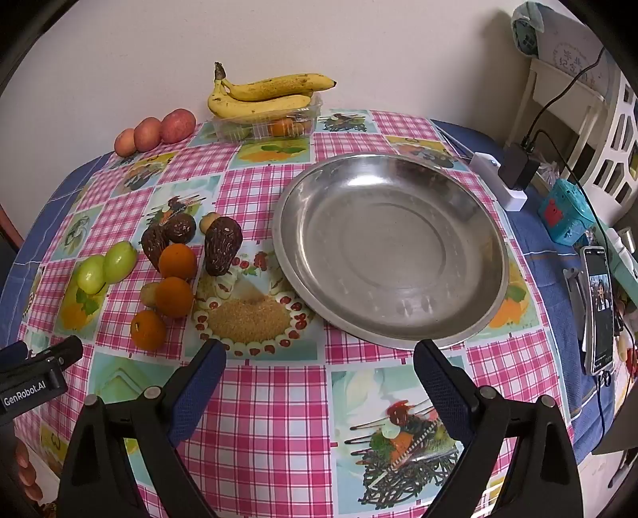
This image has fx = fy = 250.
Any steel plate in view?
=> yes
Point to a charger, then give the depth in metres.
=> <514, 175>, 0.247m
